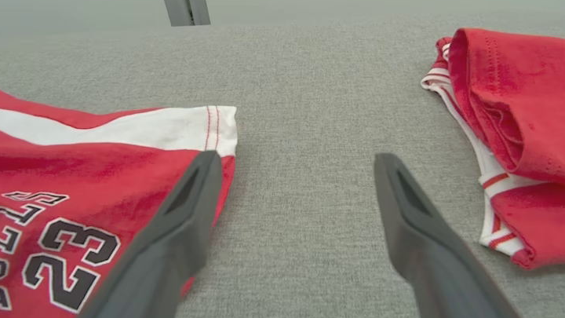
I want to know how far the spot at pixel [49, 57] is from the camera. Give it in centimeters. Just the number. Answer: 37.7
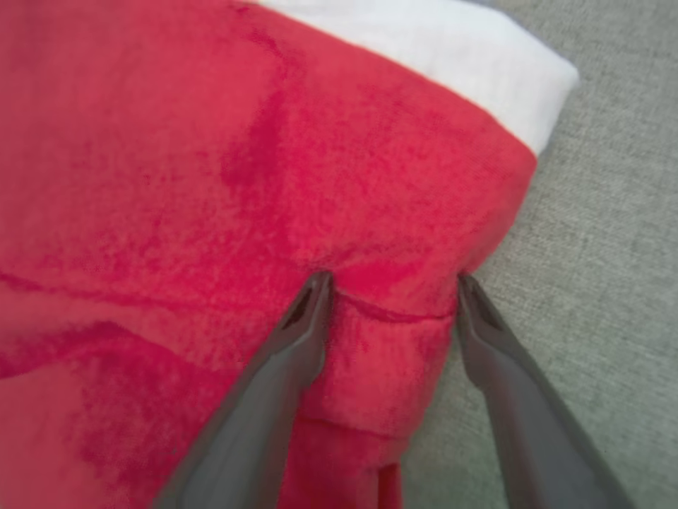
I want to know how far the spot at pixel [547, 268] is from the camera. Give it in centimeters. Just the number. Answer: 9.1
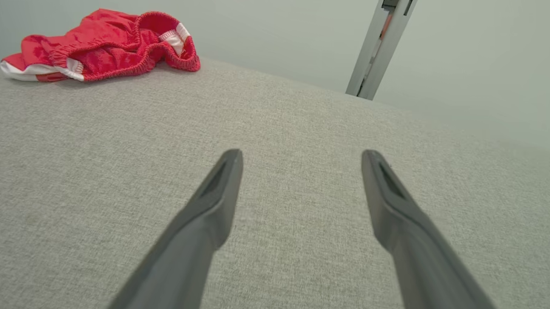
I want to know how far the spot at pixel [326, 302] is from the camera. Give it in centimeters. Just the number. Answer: 18.7
